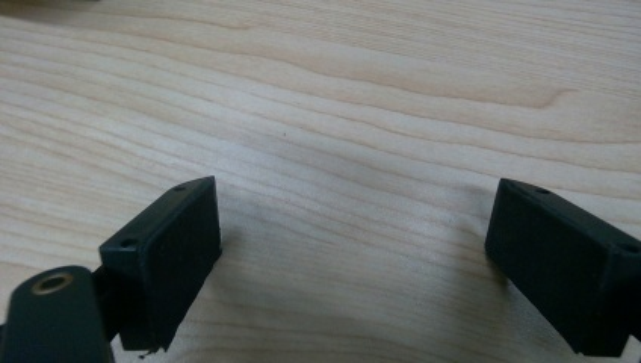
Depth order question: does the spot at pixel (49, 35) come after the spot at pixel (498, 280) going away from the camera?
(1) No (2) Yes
(2)

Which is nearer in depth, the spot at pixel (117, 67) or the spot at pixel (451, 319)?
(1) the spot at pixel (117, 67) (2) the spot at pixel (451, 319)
(2)

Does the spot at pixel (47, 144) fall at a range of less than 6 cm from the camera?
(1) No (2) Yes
(1)

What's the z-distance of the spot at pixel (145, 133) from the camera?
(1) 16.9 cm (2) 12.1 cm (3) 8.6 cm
(2)

